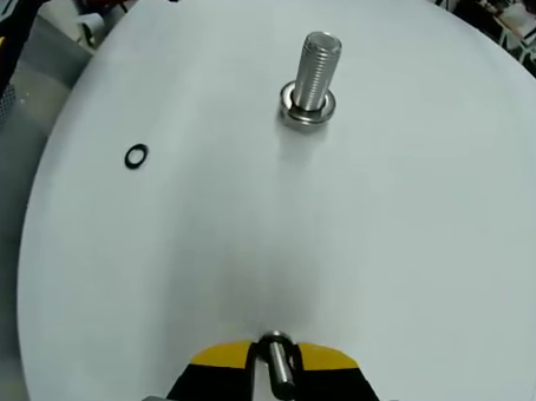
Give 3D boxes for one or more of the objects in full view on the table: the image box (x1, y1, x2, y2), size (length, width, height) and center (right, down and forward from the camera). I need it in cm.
1. silver metal bolt: [281, 32, 341, 129], [3.2, 2.8, 6.7], [2.6, -6.4, 13.3] cm

